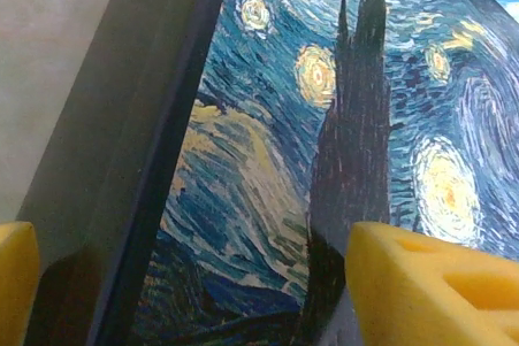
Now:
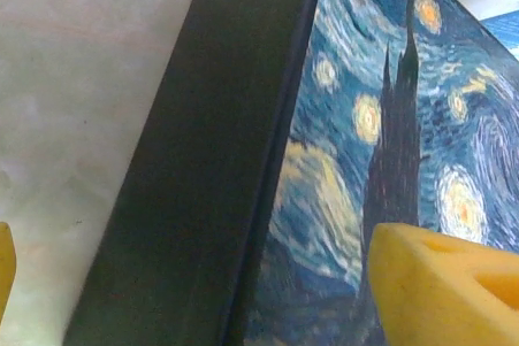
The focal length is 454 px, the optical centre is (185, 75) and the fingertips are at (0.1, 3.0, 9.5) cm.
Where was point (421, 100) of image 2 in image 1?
[390, 55]
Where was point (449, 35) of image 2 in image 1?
out of view
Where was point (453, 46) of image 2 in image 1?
out of view
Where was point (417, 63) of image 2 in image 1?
[384, 10]
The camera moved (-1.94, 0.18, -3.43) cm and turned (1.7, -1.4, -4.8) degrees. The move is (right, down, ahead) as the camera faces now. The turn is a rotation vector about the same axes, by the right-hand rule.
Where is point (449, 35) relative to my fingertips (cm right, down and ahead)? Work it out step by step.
In image 1: out of view, so can't triangulate
Depth by eye ≈ 17.5 cm
Right of the camera = (x − centre x) × depth ÷ focal length = (449 − 185) × 17.5 ÷ 454 = 10.2 cm
Down from the camera = (y − centre y) × depth ÷ focal length = (35 − 75) × 17.5 ÷ 454 = -1.5 cm
Offset = (right, down, depth) − fingertips = (10.2, -1.5, 17.5) − (0.1, 3.0, 9.5) = (10.1, -4.5, 8.0) cm
Between the fingers? no
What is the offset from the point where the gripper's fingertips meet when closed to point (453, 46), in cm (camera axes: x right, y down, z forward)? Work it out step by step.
In image 1: out of view, so can't triangulate
Depth by eye ≈ 17.5 cm
Right of the camera ≈ 10.5 cm
Down from the camera ≈ -1.1 cm
Offset = (right, down, depth) − fingertips = (10.5, -1.1, 17.5) − (0.1, 3.0, 9.5) = (10.4, -4.1, 8.0) cm
Between the fingers? no
